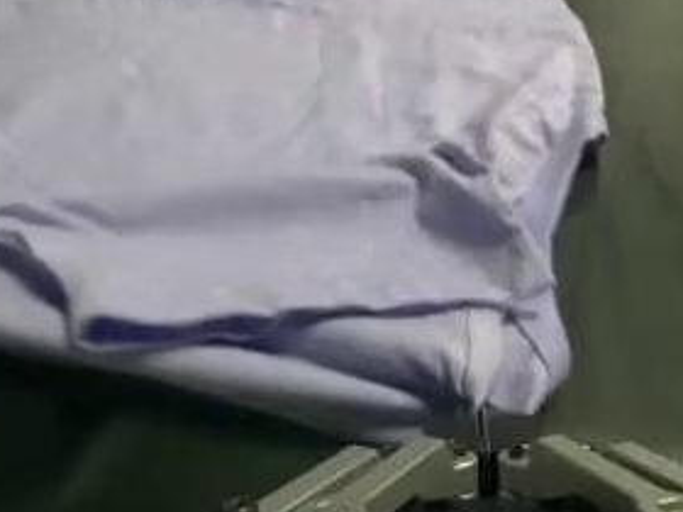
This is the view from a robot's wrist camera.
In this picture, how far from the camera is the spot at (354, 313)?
25.5 centimetres.

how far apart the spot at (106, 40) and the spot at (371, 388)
27.5 centimetres.

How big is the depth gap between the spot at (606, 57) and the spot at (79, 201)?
8.8 centimetres.

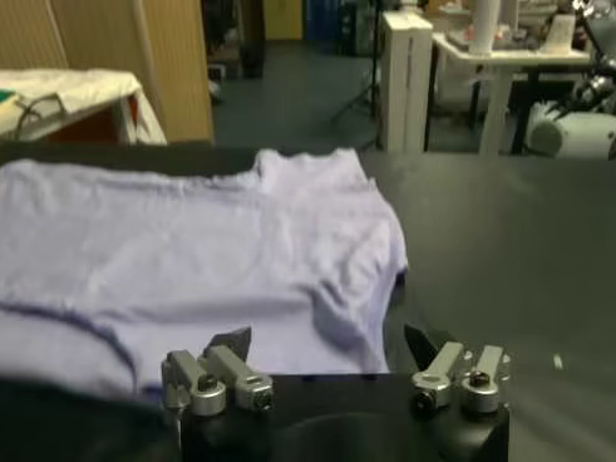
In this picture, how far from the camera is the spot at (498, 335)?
29.1 centimetres.

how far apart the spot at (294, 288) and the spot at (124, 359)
12.7 centimetres.

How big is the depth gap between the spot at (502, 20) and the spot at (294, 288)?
171.4 centimetres.

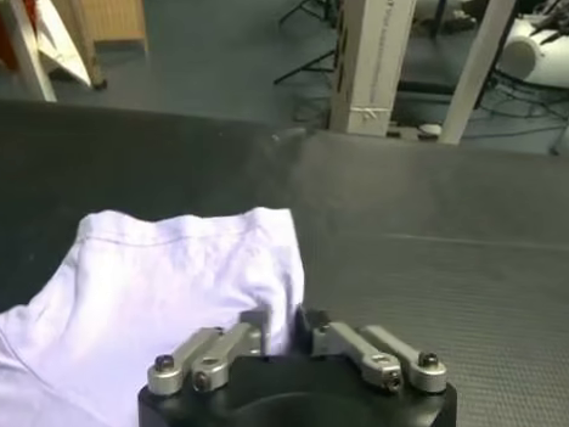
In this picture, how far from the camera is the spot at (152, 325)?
23.5 centimetres.

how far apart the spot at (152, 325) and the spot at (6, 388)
7.8 centimetres.

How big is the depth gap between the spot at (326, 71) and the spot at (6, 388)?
207.8 centimetres.

